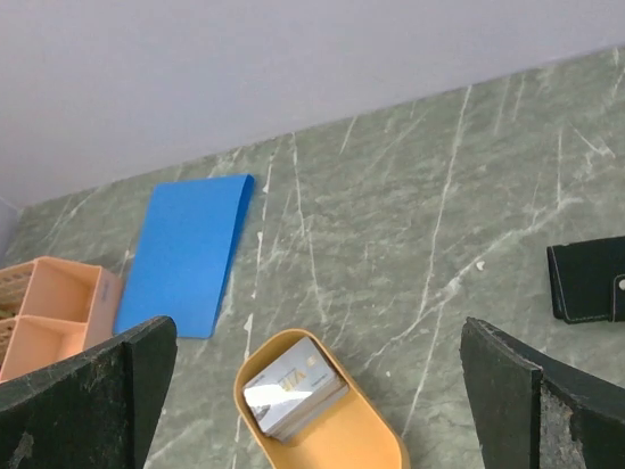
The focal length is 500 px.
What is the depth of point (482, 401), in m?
0.128
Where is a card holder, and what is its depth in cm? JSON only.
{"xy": [623, 278], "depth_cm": 41.6}
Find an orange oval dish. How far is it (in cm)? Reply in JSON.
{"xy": [342, 466], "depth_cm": 44.8}
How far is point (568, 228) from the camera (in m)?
0.478
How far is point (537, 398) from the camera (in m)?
0.093
